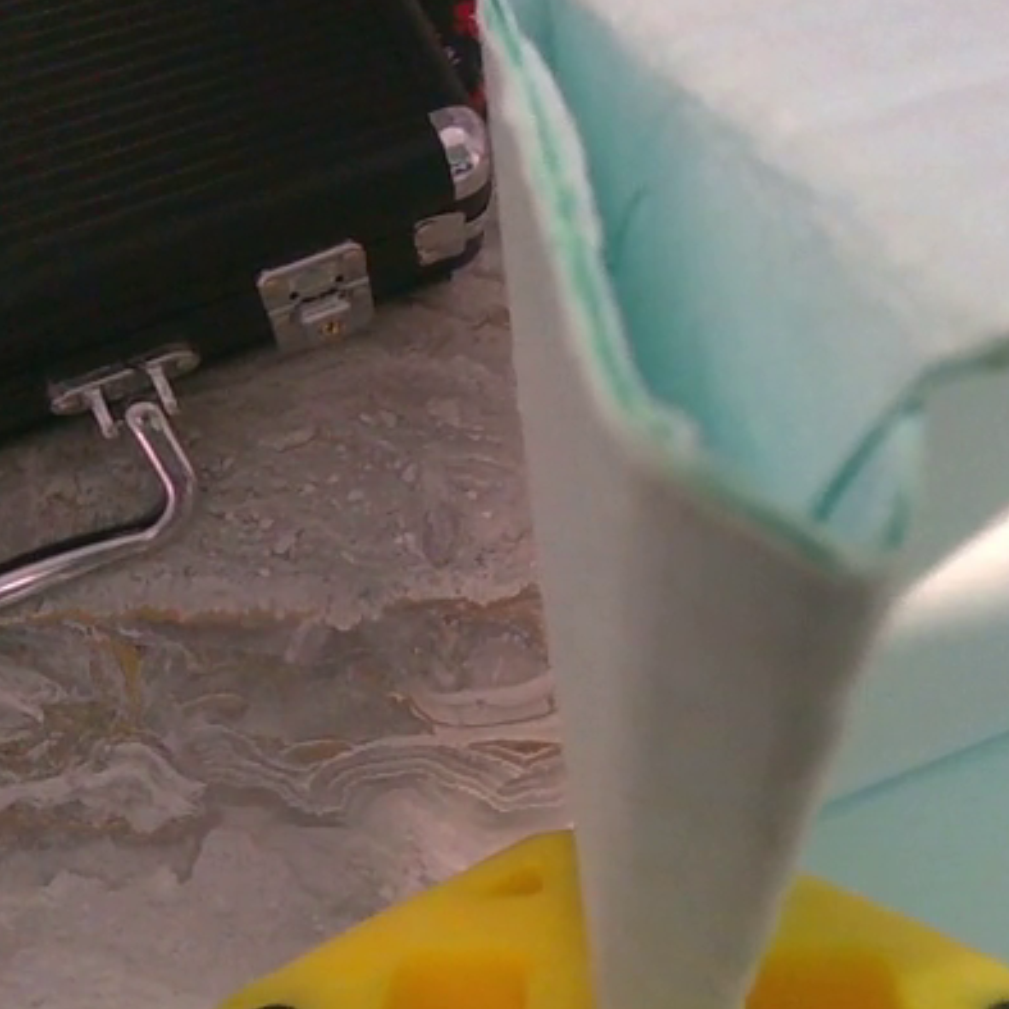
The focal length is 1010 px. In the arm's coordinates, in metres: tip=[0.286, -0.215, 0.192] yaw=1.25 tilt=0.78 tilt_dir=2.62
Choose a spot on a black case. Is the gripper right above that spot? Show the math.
Black case: pixel (80, 119)
Going straight down, the gripper lands at: (508, 867)
Error right in the image ≈ -0.105 m
Error up in the image ≈ 0.159 m
Image right, in the arm's axes = (cos(yaw), sin(yaw)) = (cos(1.25), sin(1.25)) = (0.315, 0.949)
Image up, in the arm's axes = (-sin(yaw), cos(yaw)) = (-0.949, 0.315)
Move = error right · image right + error up · image up = -0.105 · (0.315, 0.949) + 0.159 · (-0.949, 0.315) = (-0.184, -0.050) m
New position = tip + move = (0.286, -0.215) + (-0.184, -0.050) = (0.102, -0.265) m
Length of the move = √((-0.184)² + (-0.050)²) = 0.191 m
Lined up (within 0.02 m)? 0.191 ≥ 0.02, so no
